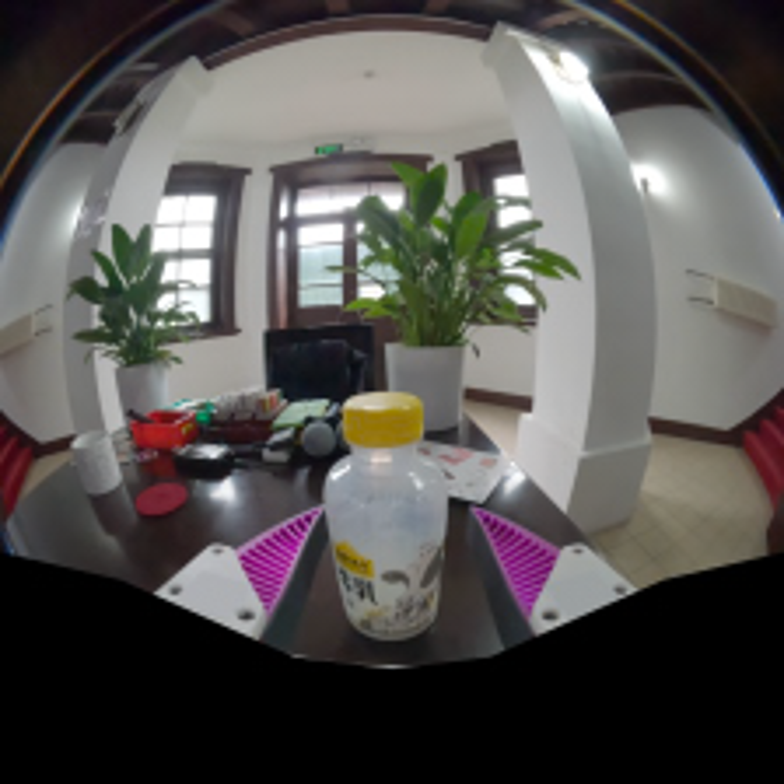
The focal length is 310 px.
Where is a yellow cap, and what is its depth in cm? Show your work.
Location: (372, 421)
Edges: (344, 420), (421, 420)
Size in pixels = 421 − 344 = 77 px
True size ≈ 3.7 cm
Distance from the camera = focal length × true size ÷ size in pixels = 310 × 3.7 ÷ 77 = 14.9 cm
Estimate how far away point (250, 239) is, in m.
2.970
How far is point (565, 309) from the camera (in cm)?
105.8
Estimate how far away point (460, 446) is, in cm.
50.3
